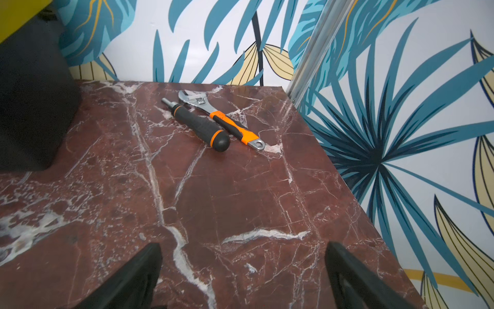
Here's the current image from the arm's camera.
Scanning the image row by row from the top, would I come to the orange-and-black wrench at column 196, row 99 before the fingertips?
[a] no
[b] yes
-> b
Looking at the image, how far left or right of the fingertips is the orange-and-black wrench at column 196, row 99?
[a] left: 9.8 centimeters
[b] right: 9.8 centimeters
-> a
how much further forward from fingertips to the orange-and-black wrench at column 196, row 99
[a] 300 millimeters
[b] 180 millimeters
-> a
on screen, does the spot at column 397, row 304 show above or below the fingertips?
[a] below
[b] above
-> a
